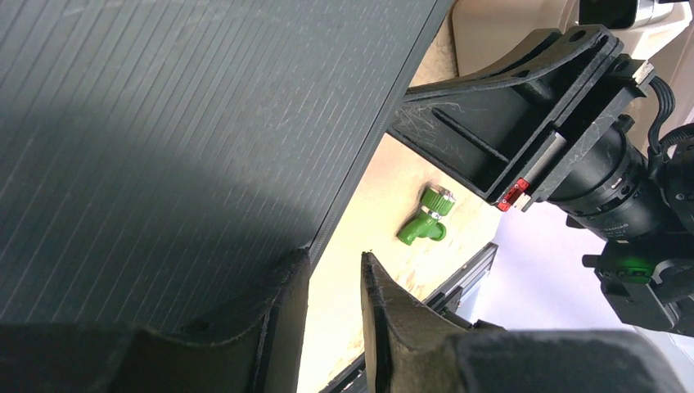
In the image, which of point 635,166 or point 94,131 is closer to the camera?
point 94,131

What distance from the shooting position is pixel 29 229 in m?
0.076

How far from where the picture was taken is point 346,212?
34.0 cm

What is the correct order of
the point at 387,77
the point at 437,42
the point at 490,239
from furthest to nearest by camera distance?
1. the point at 490,239
2. the point at 437,42
3. the point at 387,77

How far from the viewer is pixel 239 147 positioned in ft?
0.357

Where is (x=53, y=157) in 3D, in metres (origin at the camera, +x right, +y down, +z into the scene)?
(-0.064, -0.009, 0.075)

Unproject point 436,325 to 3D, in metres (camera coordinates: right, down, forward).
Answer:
(0.018, 0.027, 0.074)

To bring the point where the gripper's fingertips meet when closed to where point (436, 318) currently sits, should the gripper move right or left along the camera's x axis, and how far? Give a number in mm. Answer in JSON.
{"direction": "right", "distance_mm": 27}

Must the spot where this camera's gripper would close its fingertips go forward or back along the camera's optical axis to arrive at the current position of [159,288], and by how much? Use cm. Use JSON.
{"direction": "back", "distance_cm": 4.4}

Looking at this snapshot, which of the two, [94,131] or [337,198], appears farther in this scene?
[337,198]

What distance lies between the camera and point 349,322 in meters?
0.431

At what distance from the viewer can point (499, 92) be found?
184 millimetres

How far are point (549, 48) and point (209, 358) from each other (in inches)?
8.29

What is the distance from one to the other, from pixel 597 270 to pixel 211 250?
0.836 ft

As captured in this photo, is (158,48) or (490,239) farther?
(490,239)

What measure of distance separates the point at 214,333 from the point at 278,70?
0.256ft

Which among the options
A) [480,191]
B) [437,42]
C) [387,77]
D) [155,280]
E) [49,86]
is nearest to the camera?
[49,86]

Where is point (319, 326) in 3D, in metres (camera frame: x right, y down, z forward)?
(-0.036, 0.138, 0.382)

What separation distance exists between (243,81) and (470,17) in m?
0.303

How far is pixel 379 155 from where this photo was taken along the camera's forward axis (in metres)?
0.348

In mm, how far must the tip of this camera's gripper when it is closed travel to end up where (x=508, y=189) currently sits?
102

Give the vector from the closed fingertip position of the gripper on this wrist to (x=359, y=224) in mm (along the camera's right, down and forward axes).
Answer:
(15, 2, 218)

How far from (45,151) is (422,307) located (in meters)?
0.092

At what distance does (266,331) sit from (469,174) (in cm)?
15.1

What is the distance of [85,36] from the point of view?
0.071m

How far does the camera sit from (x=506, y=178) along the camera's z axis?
0.615ft

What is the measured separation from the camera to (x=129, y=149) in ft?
0.280
